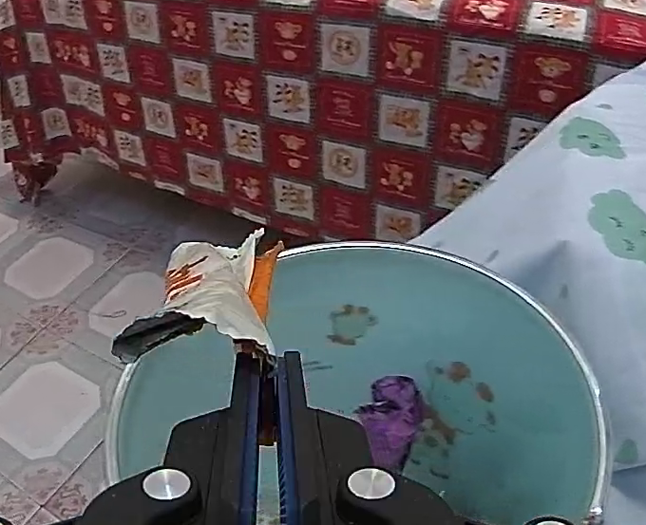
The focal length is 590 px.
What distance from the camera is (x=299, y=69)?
2.829 ft

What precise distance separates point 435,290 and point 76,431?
0.819 metres

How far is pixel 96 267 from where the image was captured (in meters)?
1.260

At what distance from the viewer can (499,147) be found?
0.786 metres

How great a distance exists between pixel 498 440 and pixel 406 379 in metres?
0.072

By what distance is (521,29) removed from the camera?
670mm

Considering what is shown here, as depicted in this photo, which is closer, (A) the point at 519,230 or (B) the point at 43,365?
(A) the point at 519,230

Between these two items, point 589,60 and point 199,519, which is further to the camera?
point 589,60

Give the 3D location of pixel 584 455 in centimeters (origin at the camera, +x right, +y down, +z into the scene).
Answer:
(11.6, 8.5, 23.0)

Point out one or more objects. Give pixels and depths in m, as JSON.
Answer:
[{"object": "purple wrapper", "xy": [393, 420], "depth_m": 0.354}, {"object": "teal basin", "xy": [455, 296], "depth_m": 0.323}, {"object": "bed", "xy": [360, 30], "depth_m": 0.776}]

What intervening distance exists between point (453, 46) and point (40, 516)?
93.0 cm

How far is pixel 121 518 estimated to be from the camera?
69 mm

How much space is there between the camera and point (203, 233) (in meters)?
1.338

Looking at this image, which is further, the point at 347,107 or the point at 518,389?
the point at 347,107

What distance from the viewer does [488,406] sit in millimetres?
337

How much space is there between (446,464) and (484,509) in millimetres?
51

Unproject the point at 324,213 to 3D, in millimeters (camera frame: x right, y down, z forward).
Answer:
(3, -86, 1021)

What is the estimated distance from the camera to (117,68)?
1044mm
